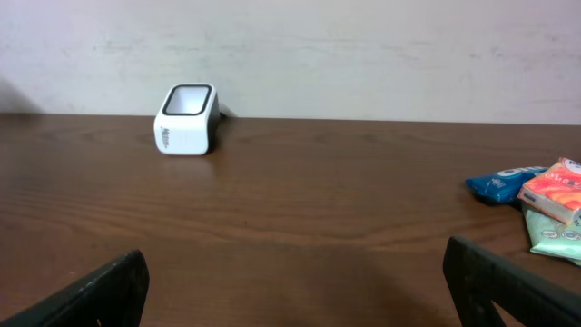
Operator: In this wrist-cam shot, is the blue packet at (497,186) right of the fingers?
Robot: yes
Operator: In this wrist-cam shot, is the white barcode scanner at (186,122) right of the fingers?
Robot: no
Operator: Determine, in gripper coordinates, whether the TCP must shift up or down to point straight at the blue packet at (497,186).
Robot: You'd move down.
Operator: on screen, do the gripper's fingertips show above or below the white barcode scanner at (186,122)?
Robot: In the photo, the gripper's fingertips are below the white barcode scanner at (186,122).
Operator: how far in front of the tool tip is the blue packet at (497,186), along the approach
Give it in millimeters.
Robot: 242 mm along the approach axis.
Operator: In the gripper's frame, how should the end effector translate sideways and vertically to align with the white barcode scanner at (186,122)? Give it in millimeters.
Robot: Move 160 mm left and 62 mm down.
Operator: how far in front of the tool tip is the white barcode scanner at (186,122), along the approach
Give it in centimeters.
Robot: The white barcode scanner at (186,122): 37.0 cm.
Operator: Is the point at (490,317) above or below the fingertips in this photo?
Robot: The point at (490,317) appears below the fingertips in the photo.
